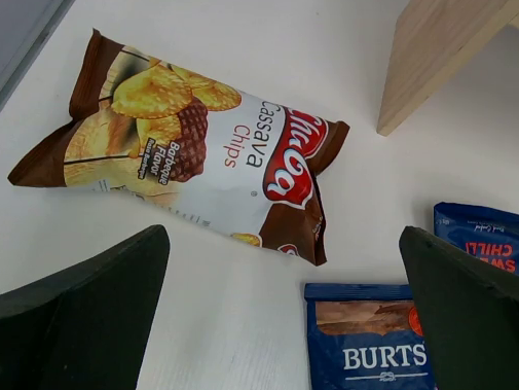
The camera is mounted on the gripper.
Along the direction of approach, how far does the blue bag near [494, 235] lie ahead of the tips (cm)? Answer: About 16.4 cm along the axis.
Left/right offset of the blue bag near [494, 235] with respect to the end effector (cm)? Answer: My estimate is 22.4 cm right.
